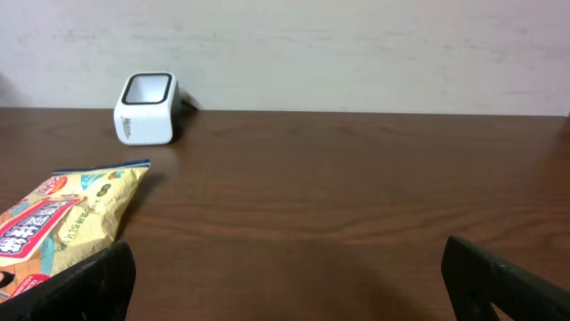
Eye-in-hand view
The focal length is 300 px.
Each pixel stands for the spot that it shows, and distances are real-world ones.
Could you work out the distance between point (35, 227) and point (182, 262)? 14.2 cm
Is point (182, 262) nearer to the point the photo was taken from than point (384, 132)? yep
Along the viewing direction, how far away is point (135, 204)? 36.0 cm
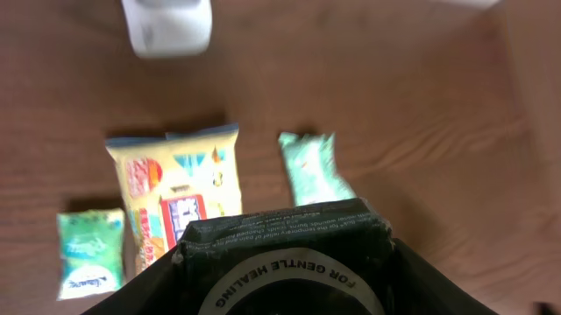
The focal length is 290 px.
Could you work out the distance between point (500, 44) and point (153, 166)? 84.9 cm
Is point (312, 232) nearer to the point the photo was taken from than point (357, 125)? yep
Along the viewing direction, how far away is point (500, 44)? 70.5 cm
